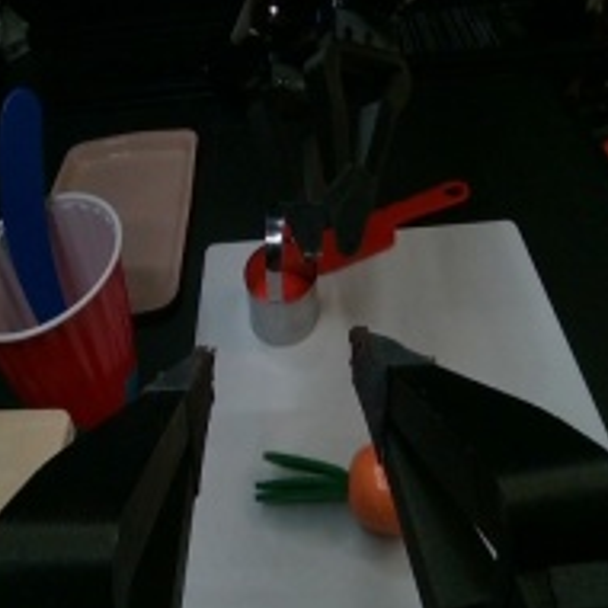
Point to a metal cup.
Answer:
(280,296)

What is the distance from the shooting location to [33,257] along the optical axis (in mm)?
277

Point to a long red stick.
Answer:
[398,216]

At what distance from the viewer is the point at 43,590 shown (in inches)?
2.67

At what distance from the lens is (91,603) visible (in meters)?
0.07

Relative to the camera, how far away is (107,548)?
69 millimetres

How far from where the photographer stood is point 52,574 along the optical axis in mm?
68

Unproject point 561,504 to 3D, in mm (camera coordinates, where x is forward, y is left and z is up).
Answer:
(75, -37, -22)

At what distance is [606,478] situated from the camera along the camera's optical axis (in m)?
0.08

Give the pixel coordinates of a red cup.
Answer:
(84,360)

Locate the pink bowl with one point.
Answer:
(132, 193)

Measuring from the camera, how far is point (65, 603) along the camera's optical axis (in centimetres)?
6.8

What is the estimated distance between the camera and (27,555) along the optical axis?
0.07 meters
